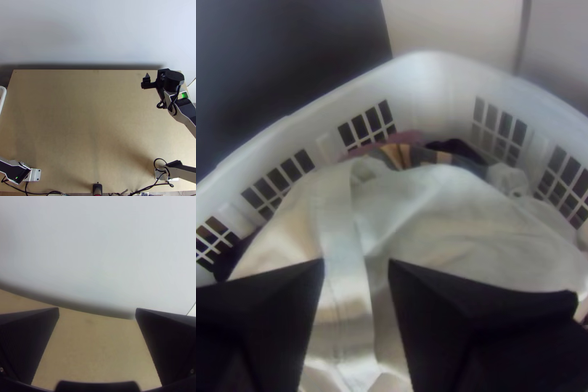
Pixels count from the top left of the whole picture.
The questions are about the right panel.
the spot at pixel (198,121) depth (from camera) - 559 millimeters.
more distant: the bunched white cloth at (459,225) or the spot at pixel (196,165) - The spot at pixel (196,165).
the spot at pixel (283,55) camera depth - 631 millimeters.
estimated depth of the spot at pixel (314,51) - 691 millimeters.
sensor-to-spot at pixel (403,167) distance - 269 millimeters.
true distance the bunched white cloth at (459,225) to the spot at pixel (242,245) - 285 millimeters.
distance from camera to the spot at pixel (398,61) - 302 millimeters.
